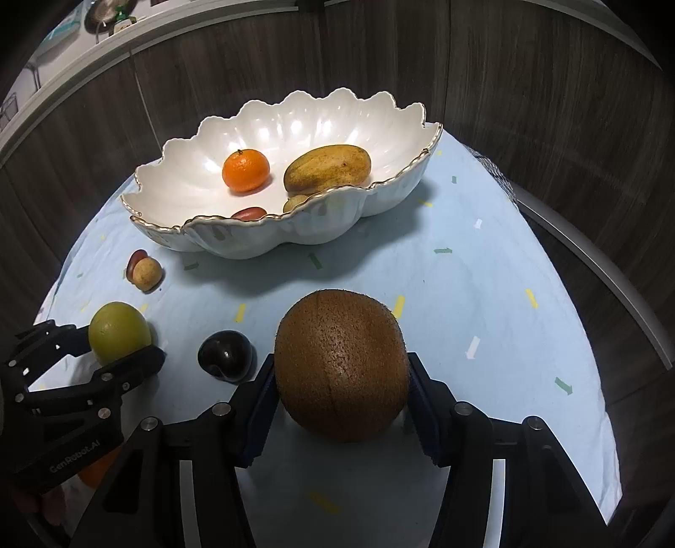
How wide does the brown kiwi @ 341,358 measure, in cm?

Approximately 5 cm.

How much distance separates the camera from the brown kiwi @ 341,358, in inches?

I'd say 3 in.

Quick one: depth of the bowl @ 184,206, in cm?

Maybe 21 cm.

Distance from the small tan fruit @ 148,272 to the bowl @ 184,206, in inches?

Best guess: 3 in.

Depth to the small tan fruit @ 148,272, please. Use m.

Close to 0.16 m.

